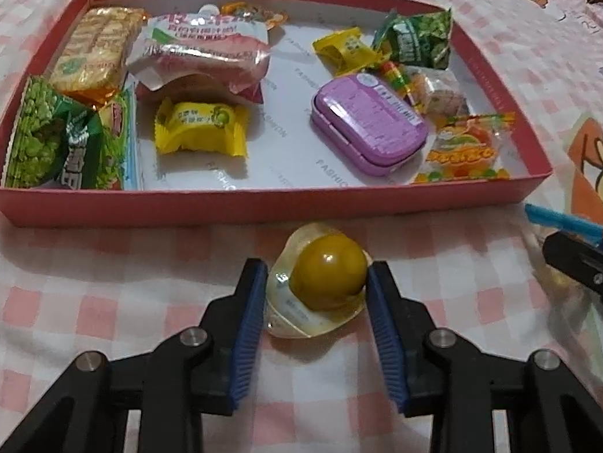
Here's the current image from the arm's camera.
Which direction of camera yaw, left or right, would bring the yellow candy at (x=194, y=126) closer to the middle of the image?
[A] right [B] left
B
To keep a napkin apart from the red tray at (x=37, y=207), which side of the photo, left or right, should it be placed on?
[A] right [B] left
A
